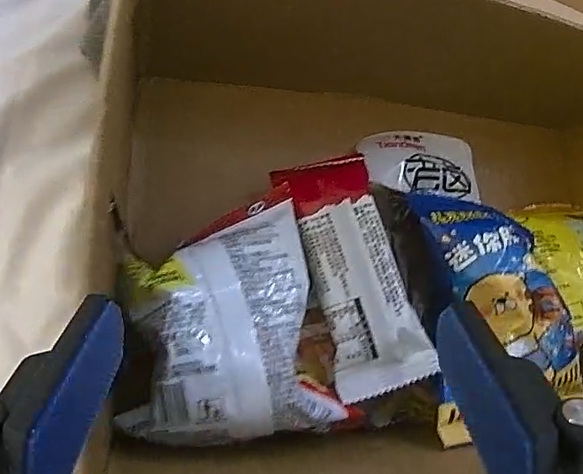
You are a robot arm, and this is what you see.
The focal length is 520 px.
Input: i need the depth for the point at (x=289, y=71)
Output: 24.1 cm from the camera.
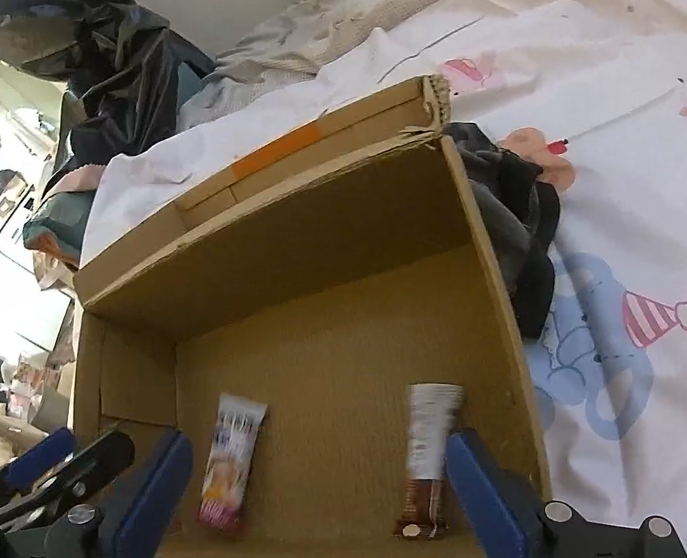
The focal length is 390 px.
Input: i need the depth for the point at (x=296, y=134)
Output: 34.7 cm from the camera.
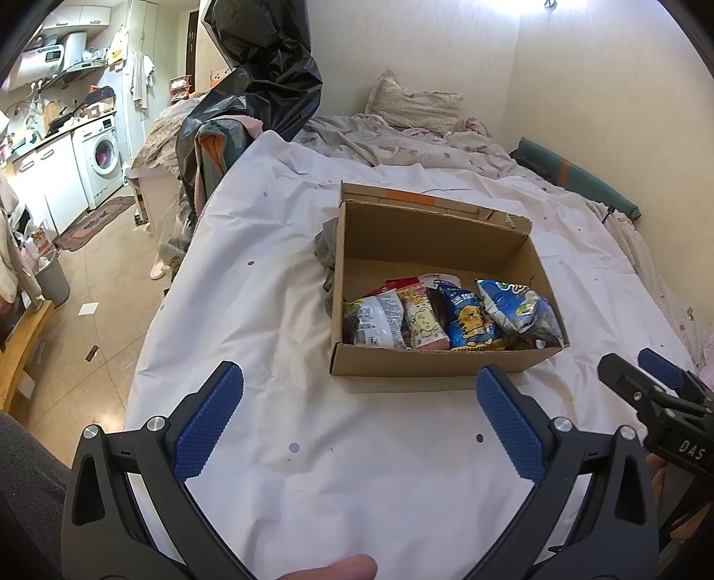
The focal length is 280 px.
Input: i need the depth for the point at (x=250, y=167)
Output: 48.7 cm from the camera.
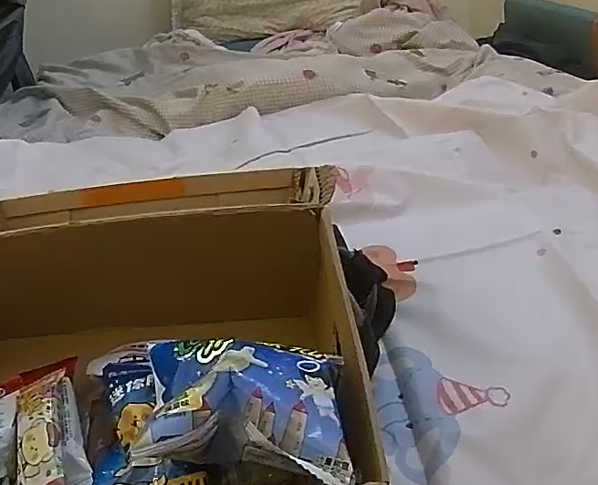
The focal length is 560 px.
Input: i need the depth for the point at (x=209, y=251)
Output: 35.6 cm from the camera.
